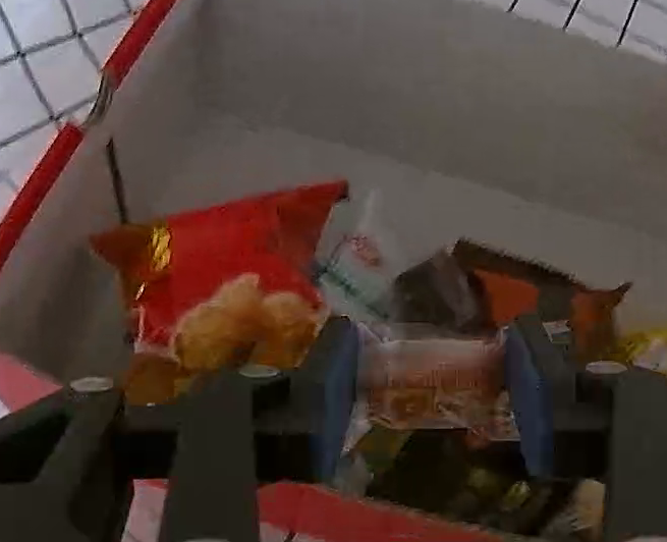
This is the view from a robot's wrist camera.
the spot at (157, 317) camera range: 24.0 centimetres
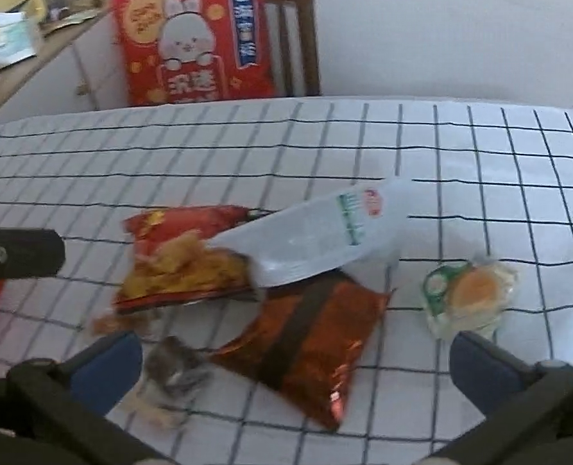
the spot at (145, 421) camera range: 28.3 centimetres
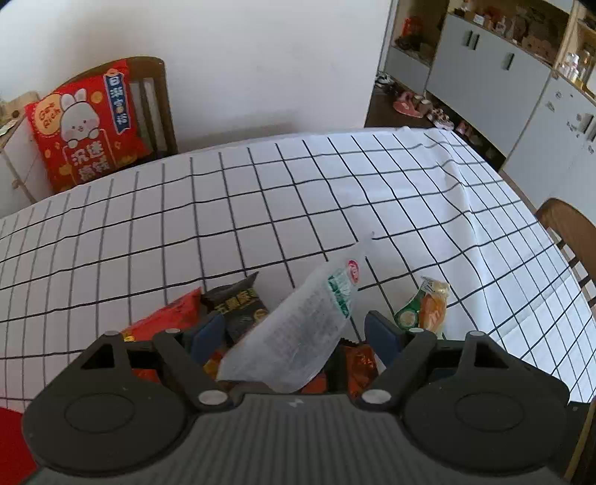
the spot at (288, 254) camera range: 26.0 centimetres
